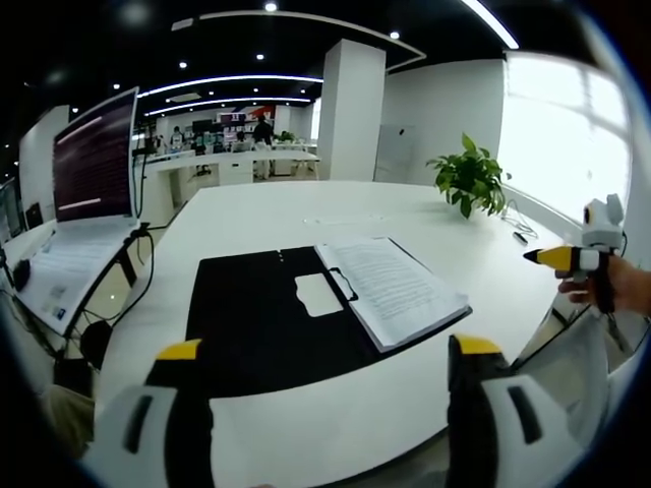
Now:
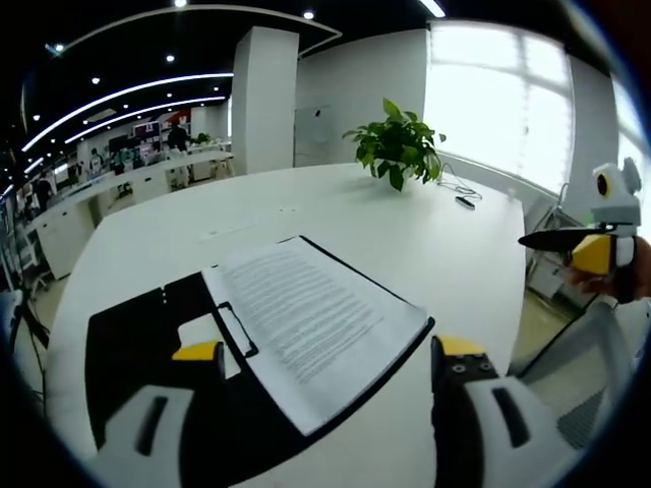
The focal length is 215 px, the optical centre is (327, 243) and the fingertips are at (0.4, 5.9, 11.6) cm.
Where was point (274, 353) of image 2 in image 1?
[369, 300]
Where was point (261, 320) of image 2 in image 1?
[362, 281]
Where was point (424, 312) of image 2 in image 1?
[465, 299]
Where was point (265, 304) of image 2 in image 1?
[365, 273]
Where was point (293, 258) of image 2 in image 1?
[384, 251]
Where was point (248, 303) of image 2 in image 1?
[353, 270]
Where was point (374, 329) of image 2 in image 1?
[433, 301]
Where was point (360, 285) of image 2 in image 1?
[427, 275]
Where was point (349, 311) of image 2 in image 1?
[419, 287]
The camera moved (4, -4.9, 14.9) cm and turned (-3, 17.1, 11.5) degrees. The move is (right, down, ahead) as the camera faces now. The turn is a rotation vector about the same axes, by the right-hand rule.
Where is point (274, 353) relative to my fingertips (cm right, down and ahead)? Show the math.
In image 1: (369, 300)
Lens distortion: too large to triangulate
Depth ≈ 20.8 cm
Right of the camera ≈ -5.9 cm
Down from the camera ≈ 12.0 cm
Offset = (right, down, depth) - fingertips = (-5.9, 12.0, 20.8) - (0.4, 5.9, 11.6) = (-6.3, 6.1, 9.2) cm
Would the fingertips close on that exact spot? no
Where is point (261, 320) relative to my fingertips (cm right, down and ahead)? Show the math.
In image 1: (362, 281)
Lens distortion: too large to triangulate
Depth ≈ 24.7 cm
Right of the camera ≈ -8.2 cm
Down from the camera ≈ 9.6 cm
Offset = (right, down, depth) - fingertips = (-8.2, 9.6, 24.7) - (0.4, 5.9, 11.6) = (-8.6, 3.7, 13.1) cm
Would the fingertips close on that exact spot? no
